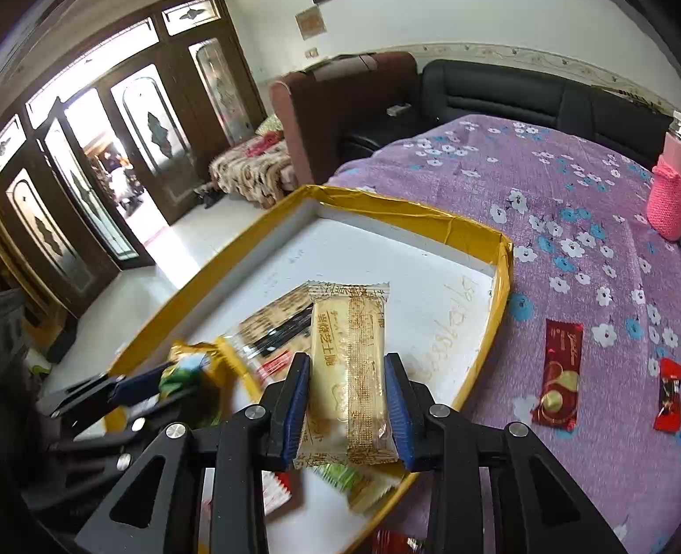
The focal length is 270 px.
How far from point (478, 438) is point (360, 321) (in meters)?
0.08

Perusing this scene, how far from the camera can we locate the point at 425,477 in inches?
4.73

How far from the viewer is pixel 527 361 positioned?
0.15m

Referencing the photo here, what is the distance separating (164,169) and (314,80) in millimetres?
2191

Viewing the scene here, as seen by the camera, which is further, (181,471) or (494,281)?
(494,281)

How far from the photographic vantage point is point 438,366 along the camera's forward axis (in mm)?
165

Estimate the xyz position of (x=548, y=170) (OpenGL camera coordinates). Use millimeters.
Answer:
(319, 171, -302)

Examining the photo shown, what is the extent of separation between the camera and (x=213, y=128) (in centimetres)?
246.6

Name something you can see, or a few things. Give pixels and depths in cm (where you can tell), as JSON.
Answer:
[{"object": "tray", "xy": [426, 217], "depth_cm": 22.3}, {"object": "red candy", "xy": [670, 398]}, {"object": "purple flowered tablecloth", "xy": [558, 208], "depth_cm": 21.7}, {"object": "long pale wafer-biscuit packet", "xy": [351, 362], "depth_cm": 11.4}, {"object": "dark red bar wrapper", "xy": [558, 376], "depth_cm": 12.6}, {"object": "pink-sleeved bottle", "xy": [670, 195]}]

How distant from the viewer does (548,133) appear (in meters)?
0.38

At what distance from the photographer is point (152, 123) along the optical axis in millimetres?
1947

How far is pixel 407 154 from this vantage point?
368 millimetres

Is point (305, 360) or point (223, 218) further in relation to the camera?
point (223, 218)

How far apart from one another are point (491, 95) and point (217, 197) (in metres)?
2.57

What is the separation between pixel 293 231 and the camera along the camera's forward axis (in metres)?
0.30

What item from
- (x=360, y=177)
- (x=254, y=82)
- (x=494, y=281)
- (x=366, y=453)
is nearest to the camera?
(x=366, y=453)

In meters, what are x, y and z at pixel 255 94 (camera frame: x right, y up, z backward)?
(-1.014, 2.193, -2.586)

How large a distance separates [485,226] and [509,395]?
12.6 centimetres
